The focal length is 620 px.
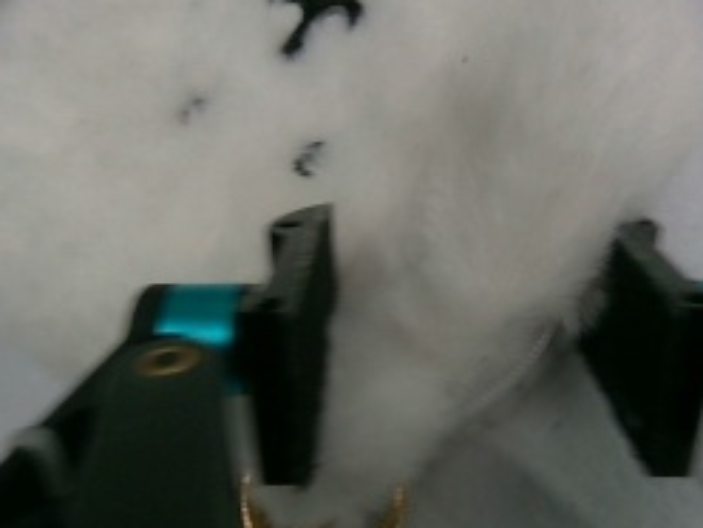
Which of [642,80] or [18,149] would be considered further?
[18,149]

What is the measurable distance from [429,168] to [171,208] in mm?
43

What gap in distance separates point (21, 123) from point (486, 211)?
0.267 ft

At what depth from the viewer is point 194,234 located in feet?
0.334

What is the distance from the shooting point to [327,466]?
9.9 cm

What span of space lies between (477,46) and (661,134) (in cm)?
3.1

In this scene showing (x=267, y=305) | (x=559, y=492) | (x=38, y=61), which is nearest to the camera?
(x=267, y=305)

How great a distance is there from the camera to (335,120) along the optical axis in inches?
3.99

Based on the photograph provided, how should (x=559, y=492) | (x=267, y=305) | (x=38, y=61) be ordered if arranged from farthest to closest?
(x=38, y=61) → (x=559, y=492) → (x=267, y=305)

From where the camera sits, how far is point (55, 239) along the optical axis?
0.342ft

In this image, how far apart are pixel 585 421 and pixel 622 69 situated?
5.5cm

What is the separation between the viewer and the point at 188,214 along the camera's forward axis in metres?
0.103

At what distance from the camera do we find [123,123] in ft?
0.366

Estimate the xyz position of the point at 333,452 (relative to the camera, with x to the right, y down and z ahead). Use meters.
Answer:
(-0.003, 0.030, 0.099)

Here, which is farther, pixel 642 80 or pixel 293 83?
pixel 293 83

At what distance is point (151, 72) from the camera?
11.5 centimetres

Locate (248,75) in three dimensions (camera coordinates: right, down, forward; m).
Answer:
(-0.018, -0.032, 0.110)

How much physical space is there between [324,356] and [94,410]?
0.098ft

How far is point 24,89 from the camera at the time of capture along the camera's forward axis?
114mm

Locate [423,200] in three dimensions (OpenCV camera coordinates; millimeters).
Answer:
(11, -9, 90)

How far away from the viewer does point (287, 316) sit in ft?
0.225

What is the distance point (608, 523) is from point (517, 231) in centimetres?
4.8
